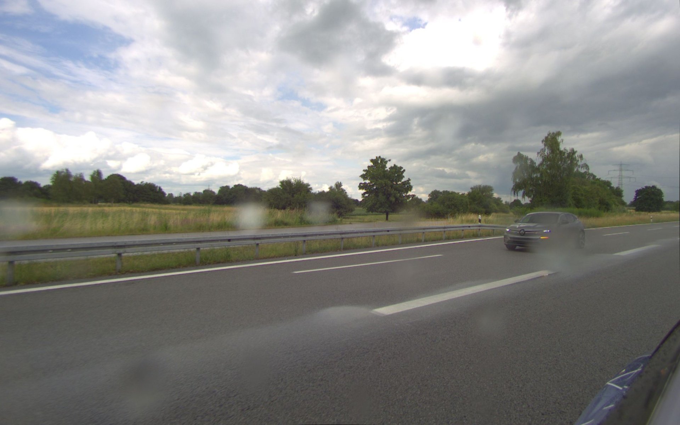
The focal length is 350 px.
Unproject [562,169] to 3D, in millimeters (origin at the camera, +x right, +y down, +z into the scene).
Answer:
(47615, -7828, 73554)

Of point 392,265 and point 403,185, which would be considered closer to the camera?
point 392,265

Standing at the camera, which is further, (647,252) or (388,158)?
(388,158)

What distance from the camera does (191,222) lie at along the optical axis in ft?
72.0

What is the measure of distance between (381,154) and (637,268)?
146 feet

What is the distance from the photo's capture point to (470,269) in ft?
29.1

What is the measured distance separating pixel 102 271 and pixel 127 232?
9705mm

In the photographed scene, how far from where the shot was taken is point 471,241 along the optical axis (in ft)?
56.5

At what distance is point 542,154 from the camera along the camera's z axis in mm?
72562

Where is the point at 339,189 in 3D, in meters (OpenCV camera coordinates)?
(0.74, -3.80, 72.85)

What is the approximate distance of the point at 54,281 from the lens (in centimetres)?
733

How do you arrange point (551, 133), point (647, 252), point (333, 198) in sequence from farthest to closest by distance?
point (551, 133)
point (333, 198)
point (647, 252)

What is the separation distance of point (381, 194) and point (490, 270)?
136 ft

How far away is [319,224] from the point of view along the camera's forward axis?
27.0m

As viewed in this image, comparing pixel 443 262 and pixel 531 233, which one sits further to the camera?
pixel 531 233

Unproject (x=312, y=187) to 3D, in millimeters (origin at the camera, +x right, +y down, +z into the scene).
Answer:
(-4211, -3600, 63340)

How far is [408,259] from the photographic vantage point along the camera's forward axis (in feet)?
35.3

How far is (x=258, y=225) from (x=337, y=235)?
35.0 feet

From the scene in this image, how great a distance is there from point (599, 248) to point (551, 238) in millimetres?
2715

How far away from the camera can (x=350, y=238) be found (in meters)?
17.9

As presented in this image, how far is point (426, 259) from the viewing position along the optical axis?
10810 millimetres

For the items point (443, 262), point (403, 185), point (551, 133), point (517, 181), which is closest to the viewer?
point (443, 262)

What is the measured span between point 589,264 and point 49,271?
1354cm
